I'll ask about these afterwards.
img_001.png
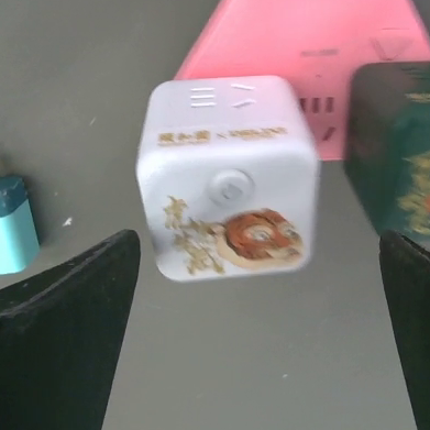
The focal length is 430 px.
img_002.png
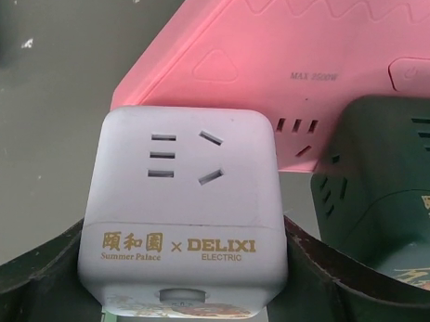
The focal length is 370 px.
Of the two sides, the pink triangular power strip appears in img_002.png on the right.
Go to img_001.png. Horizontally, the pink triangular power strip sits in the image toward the right.
